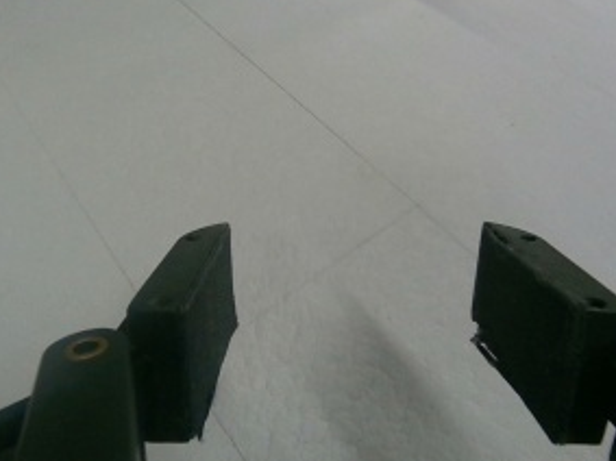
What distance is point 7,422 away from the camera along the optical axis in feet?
0.199

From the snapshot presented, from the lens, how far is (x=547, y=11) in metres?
0.238

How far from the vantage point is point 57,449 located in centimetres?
5.0

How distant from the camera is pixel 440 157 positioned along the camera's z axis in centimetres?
17.9

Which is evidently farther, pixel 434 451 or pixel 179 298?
pixel 434 451

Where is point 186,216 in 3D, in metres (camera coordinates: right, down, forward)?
(-0.042, -0.005, 0.162)

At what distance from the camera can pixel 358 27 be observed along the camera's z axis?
0.745 ft

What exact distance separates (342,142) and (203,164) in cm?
5.3

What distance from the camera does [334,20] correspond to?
0.754 ft

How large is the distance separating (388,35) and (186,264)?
0.181 metres

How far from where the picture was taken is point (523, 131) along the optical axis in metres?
0.188

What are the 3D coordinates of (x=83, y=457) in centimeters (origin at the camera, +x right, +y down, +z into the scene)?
(-2.3, 2.4, 4.9)

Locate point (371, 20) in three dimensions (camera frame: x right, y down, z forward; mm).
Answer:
(31, -103, 230)

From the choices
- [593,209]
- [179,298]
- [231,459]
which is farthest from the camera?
[593,209]

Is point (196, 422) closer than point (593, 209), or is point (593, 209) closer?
point (196, 422)

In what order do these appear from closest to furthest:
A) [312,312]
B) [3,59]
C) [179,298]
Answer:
[179,298] → [312,312] → [3,59]

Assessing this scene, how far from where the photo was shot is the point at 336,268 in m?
0.151

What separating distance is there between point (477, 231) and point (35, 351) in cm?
14.2

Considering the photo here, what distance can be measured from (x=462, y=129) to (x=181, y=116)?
0.112 m

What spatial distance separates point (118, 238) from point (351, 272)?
0.077 m

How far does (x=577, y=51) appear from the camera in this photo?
21.9cm

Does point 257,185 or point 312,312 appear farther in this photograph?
point 257,185
